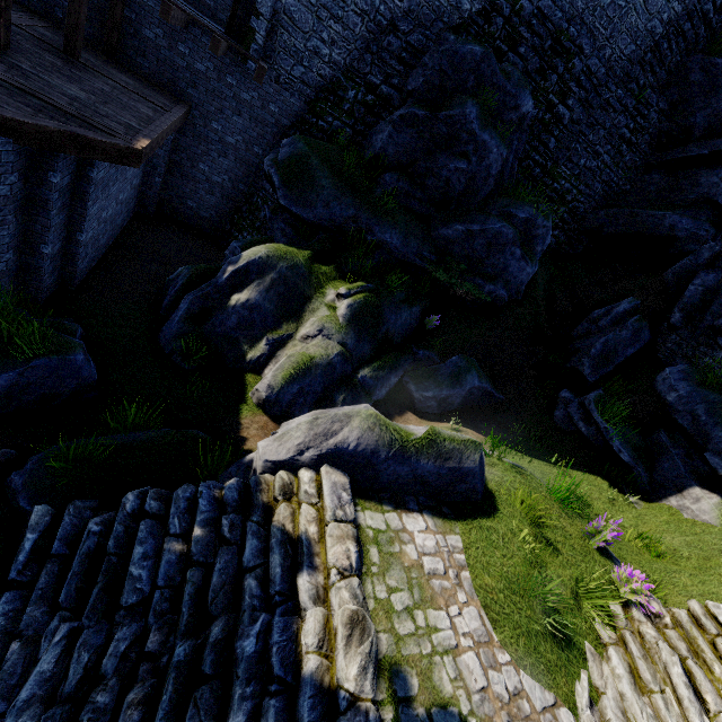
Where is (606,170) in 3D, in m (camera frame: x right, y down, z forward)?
(10.95, -8.48, 16.11)

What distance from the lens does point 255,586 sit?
418 cm

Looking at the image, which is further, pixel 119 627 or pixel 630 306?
pixel 630 306

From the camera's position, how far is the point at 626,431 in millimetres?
9898

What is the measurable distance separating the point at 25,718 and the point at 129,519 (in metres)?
1.84

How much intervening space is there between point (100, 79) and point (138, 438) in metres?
9.31

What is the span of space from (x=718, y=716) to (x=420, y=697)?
4063 millimetres

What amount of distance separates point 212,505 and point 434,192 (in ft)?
36.8

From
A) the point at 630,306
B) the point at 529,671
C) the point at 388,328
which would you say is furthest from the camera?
the point at 630,306

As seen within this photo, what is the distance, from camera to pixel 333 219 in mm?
10539

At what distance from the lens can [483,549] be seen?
5.70 meters

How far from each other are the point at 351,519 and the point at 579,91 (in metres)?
17.9

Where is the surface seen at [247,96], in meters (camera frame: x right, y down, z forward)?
(-3.90, -9.11, 12.43)

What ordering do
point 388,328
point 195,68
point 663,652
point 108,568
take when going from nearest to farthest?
point 108,568, point 663,652, point 388,328, point 195,68

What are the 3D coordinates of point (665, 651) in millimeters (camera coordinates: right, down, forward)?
(4290, 4099, 5094)

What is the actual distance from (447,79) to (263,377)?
35.7ft

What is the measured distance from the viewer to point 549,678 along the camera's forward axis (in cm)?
469

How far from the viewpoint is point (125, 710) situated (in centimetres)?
331

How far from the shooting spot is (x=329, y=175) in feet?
35.0

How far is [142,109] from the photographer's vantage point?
906cm

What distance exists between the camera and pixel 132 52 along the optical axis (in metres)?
11.2

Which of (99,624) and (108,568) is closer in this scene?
(99,624)

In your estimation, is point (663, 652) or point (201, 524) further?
point (663, 652)
